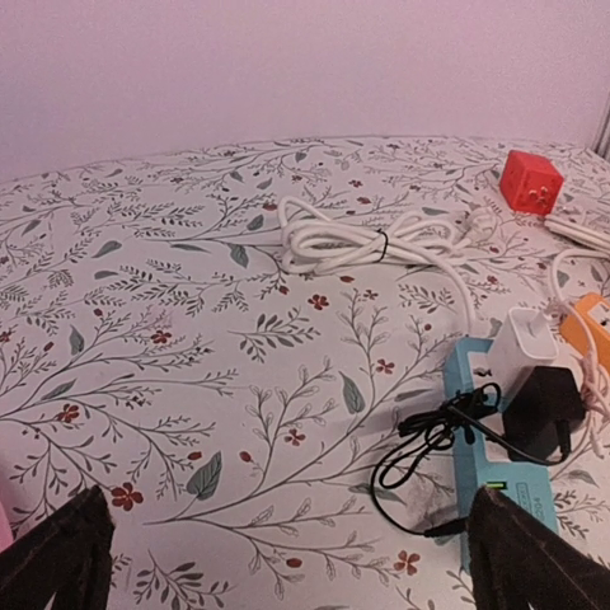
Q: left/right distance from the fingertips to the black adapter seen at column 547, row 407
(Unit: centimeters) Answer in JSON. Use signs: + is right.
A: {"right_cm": 13.0}
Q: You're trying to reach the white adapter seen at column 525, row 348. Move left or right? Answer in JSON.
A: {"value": "right"}
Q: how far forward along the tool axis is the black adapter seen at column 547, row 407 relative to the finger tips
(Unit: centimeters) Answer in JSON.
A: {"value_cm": 8.5}
